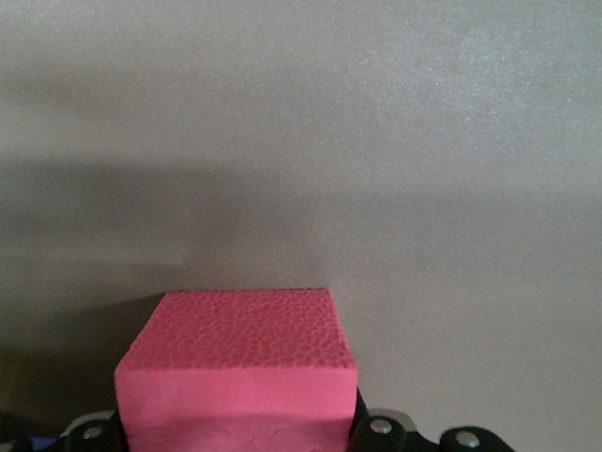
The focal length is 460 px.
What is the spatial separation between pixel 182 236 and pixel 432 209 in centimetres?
8.8

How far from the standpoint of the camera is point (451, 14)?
153 mm

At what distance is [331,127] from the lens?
155 millimetres

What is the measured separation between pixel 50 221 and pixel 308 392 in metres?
0.108

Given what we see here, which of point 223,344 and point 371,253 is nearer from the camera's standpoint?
point 223,344

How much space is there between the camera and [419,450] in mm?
113

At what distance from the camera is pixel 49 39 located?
0.475 ft

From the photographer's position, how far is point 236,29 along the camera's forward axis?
14.7cm

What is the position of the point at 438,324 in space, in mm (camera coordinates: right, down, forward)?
(51, 37, 174)

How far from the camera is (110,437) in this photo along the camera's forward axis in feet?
0.360

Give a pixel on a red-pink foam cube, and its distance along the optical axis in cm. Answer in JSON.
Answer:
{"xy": [236, 385], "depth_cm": 10.7}

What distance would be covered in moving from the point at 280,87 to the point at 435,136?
0.183 feet

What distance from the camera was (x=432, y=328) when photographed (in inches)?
6.87

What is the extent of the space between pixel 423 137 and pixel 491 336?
0.080m

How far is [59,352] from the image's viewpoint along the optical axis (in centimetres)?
16.6

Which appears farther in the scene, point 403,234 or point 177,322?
point 403,234

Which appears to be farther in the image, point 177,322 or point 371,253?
point 371,253

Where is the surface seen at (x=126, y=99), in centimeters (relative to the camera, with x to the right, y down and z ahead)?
(-5.8, -4.2, 14.9)
